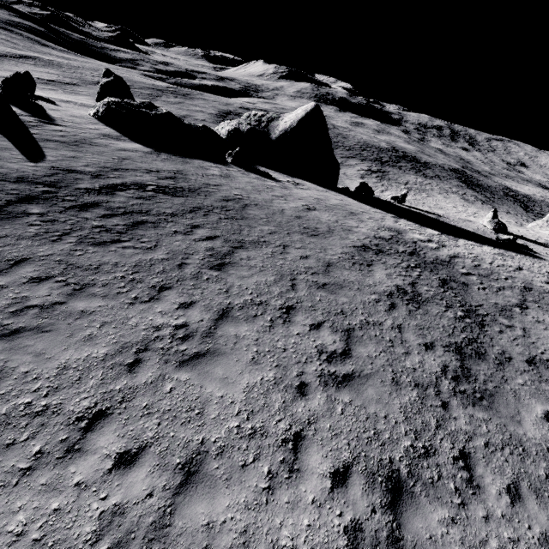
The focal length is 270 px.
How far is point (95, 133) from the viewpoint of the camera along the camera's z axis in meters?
18.2

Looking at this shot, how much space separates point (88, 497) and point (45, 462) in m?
1.01

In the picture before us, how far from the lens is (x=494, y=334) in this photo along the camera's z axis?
1090cm

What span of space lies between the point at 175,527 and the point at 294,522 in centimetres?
201

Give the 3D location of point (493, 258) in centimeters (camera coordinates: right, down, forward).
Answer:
(1443, -105, 1808)

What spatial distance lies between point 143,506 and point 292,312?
235 inches

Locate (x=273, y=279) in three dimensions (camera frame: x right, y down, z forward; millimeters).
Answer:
(-49, 179, 10391)

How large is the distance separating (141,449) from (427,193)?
5866 cm

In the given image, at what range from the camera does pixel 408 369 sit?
27.6 feet

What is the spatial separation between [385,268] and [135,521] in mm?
12389

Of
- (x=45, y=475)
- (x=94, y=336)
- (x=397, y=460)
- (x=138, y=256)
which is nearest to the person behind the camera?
(x=45, y=475)

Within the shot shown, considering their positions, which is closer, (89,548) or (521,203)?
(89,548)

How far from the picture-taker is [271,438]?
19.2 feet

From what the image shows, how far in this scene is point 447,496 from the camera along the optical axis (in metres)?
5.75

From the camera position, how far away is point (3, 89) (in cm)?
1883

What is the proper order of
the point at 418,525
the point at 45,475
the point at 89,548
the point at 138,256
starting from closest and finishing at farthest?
1. the point at 89,548
2. the point at 45,475
3. the point at 418,525
4. the point at 138,256

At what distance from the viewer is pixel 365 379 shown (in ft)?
25.3

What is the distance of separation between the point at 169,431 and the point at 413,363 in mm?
7202

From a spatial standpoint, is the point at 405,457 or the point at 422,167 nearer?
the point at 405,457

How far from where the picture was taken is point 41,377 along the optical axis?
19.0 ft

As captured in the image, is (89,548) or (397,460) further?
(397,460)

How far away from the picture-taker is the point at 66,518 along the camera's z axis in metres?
4.23

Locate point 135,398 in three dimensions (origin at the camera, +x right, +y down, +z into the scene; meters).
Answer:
(-2.97, 2.66, 5.88)
